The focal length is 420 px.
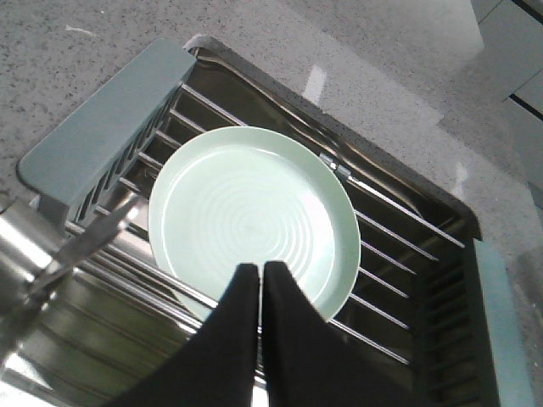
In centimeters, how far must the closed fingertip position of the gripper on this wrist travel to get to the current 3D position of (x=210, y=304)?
17.9

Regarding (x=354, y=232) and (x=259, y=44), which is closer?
(x=354, y=232)

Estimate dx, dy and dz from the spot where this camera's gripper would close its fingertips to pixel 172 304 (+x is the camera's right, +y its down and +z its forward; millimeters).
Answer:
(-65, 54, 178)

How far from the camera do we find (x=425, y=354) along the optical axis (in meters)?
0.385

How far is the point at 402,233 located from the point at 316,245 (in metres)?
0.130

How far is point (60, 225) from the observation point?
252 mm

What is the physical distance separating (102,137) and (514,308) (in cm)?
37.7

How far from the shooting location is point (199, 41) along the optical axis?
1.361 feet

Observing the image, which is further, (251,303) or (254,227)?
(254,227)

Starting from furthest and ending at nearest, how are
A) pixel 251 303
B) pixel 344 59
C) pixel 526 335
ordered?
pixel 344 59, pixel 526 335, pixel 251 303

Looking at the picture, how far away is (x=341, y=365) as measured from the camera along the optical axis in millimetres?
68

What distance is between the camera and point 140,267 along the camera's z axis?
276 millimetres

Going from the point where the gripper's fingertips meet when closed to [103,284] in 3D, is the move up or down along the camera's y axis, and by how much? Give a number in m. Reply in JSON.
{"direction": "down", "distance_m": 0.042}

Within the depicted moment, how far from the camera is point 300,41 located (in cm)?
50.8

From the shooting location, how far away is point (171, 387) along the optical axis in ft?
0.201

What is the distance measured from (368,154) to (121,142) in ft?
0.879

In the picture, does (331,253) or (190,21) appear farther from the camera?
(190,21)

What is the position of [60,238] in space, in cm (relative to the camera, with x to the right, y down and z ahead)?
(-8.1, 2.1, 16.9)

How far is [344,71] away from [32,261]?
43.4cm

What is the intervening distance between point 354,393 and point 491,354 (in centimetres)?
33.4

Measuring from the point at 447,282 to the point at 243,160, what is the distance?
0.767 ft

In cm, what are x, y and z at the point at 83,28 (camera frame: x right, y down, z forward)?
(-14.7, -12.9, 34.3)

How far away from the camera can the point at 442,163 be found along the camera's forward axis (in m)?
0.490

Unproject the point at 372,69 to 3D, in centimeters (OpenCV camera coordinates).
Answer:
(14.4, -15.4, 55.4)

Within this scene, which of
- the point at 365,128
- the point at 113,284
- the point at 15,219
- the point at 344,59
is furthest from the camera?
the point at 344,59

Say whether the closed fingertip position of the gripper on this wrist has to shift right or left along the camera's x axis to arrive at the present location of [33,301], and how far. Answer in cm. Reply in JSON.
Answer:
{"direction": "left", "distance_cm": 11.1}

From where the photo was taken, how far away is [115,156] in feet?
0.939
